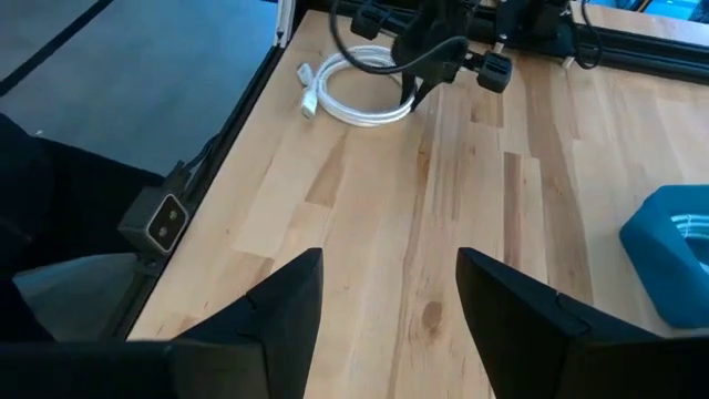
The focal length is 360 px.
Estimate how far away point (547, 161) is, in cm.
43.3
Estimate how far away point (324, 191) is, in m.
0.387
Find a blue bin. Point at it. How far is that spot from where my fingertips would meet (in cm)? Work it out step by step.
Where the fingertips would meet: at (397, 261), depth ≈ 10.9 cm
Blue bin: at (663, 254), depth ≈ 32.5 cm
Forward = object depth - fingertip depth = 32.5 - 10.9 = 21.6 cm
Right of the fingertips ≈ 26.4 cm
Down from the fingertips ≈ 3.1 cm
Total distance = √(forward² + right² + down²) = √(21.6² + 26.4² + 3.1²) = 34.3 cm
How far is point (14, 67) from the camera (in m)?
1.593
